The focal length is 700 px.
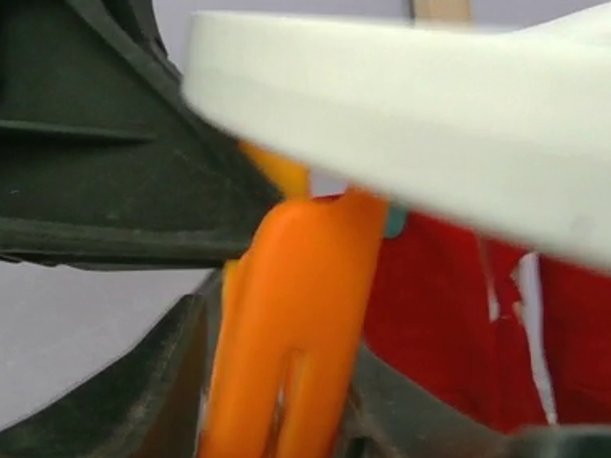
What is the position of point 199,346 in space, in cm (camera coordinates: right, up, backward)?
(-1.9, -2.1, -12.5)

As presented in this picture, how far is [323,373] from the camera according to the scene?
9.4cm

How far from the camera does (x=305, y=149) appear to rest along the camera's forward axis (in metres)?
0.085

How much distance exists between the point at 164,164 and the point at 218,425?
6.6cm

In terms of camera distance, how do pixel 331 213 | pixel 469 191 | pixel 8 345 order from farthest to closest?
pixel 8 345 → pixel 331 213 → pixel 469 191

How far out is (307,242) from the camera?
91 mm

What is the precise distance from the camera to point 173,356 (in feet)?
0.348

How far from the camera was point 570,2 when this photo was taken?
61.6 cm

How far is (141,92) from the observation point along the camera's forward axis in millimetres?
146

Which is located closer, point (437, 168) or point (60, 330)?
point (437, 168)

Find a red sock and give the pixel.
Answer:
[595,335]

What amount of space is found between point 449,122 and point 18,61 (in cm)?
12.1

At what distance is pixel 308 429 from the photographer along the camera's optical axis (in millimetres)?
95

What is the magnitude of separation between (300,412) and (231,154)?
6.1 cm

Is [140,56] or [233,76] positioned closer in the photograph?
[233,76]

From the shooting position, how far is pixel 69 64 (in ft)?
0.498

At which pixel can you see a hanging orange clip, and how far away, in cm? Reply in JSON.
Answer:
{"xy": [283, 397], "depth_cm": 9.5}

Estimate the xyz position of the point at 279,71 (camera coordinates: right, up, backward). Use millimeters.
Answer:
(-3, 20, -87)
